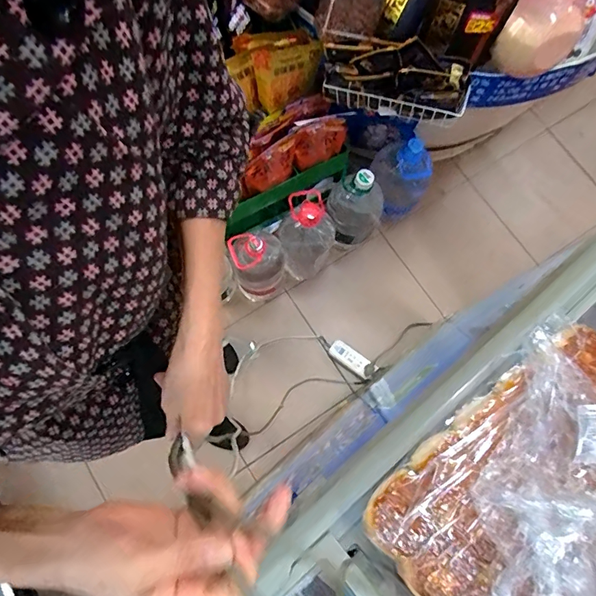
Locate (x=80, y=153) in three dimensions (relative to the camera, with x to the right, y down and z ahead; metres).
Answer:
(-0.108, -0.071, 0.212)

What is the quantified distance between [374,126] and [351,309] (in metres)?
0.605

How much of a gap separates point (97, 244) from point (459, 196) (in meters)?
1.561

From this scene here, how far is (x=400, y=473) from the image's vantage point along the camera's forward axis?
1.443ft

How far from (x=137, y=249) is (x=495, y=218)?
5.190 feet

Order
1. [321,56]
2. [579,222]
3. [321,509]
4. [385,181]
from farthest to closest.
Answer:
[579,222] > [385,181] > [321,56] > [321,509]

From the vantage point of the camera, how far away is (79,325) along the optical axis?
0.275m

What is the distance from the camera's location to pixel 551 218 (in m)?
1.623

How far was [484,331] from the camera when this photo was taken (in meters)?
0.606

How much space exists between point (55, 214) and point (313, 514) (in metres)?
0.429

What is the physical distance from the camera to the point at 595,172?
1677mm

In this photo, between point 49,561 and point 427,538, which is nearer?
point 49,561

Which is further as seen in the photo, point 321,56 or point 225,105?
point 321,56

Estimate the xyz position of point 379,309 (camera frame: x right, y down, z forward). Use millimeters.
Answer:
(279, 41, 1473)

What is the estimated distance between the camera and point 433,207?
1584 millimetres

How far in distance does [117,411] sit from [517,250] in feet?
4.880

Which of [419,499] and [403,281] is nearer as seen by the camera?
[419,499]

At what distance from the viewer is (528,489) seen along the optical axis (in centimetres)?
45.4

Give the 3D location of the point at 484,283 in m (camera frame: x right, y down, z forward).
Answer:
(0.636, -0.048, 1.460)

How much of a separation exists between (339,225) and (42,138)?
4.055 ft

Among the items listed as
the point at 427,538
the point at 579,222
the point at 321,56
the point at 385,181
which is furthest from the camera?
the point at 579,222

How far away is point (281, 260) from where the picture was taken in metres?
1.256

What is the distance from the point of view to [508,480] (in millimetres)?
454
